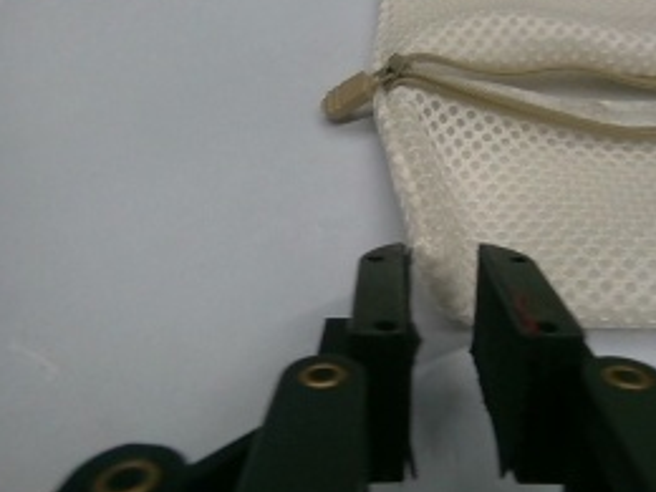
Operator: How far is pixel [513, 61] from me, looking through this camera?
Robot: 15.4 centimeters.
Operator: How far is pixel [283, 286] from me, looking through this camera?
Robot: 13.3 centimeters.
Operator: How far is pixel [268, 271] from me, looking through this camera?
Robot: 13.6 centimeters.
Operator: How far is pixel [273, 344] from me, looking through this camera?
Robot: 12.4 centimeters.
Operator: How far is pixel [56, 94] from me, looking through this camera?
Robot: 18.2 centimeters.
